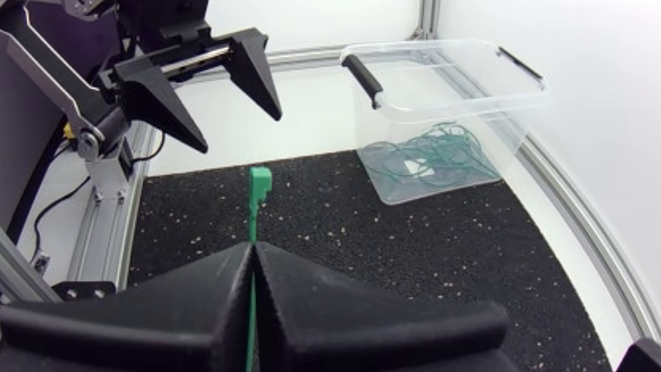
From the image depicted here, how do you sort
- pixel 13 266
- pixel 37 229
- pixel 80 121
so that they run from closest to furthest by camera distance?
pixel 13 266, pixel 80 121, pixel 37 229

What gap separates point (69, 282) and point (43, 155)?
1.87 metres

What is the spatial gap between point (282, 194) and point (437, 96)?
0.32 metres

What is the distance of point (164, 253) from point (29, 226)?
281mm

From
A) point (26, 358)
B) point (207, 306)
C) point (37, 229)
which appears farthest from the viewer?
point (37, 229)

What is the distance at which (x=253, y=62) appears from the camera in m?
0.29

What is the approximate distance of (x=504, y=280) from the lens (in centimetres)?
43.2

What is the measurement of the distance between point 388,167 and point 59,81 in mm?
502

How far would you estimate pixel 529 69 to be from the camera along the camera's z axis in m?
0.48

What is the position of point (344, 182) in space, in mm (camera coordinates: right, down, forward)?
(21, -6, 557)

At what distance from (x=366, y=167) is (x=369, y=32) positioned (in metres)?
0.48

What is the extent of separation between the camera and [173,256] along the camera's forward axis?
0.44 m

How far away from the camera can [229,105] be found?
725 millimetres

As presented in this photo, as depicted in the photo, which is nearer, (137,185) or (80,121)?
(80,121)

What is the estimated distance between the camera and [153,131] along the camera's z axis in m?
0.63

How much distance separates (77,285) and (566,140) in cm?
78.5

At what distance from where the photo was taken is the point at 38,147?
1.56 meters

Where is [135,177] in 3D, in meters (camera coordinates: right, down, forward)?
(-0.304, -0.010, 0.510)

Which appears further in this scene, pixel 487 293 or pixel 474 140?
pixel 474 140

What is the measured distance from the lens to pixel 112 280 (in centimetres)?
37.4

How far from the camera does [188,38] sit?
0.26 m

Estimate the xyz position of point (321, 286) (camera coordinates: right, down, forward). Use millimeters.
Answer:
(-1, 19, 66)

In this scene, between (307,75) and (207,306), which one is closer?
(207,306)
